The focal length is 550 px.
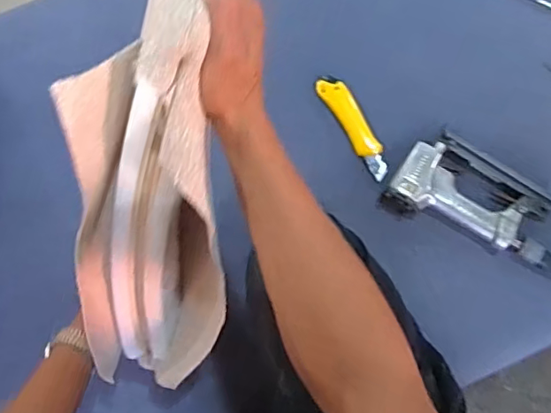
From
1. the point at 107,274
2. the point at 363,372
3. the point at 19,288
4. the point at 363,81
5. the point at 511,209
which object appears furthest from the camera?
the point at 363,81

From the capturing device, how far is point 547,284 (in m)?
0.714

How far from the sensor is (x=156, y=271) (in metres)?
0.514

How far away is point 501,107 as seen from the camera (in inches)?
31.20

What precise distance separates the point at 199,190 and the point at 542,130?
57.0 centimetres

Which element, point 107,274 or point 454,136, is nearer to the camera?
point 107,274

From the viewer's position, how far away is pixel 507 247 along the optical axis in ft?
2.329

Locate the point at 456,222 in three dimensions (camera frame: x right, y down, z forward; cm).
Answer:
(23.7, 2.1, 71.9)

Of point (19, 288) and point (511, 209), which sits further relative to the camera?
point (19, 288)

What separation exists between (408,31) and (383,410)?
25.55 inches

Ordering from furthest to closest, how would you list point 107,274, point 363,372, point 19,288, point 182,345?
point 19,288, point 182,345, point 107,274, point 363,372

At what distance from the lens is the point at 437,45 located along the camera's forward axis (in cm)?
83.8

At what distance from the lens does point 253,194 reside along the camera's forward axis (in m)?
0.406

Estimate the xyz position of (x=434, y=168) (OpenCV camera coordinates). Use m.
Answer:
(0.211, -0.051, 0.727)

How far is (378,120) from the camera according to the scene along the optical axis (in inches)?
34.60

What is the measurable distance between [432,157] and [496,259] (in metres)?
0.157

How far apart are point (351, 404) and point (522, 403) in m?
1.195

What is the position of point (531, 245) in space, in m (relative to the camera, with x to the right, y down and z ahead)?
(0.330, 0.050, 0.707)

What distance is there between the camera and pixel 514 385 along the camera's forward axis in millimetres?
1372

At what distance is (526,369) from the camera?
1.381m

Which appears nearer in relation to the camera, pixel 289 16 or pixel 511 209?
pixel 511 209

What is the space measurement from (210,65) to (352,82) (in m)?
0.554

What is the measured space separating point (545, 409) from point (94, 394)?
3.748ft
